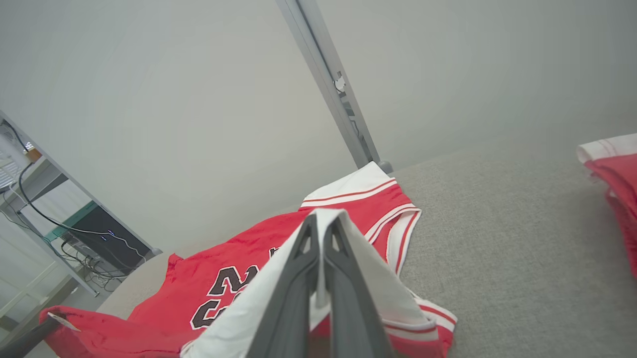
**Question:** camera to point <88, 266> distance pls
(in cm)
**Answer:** ~122.7 cm.

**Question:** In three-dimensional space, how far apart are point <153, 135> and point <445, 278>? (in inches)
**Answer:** ~34.0 in.

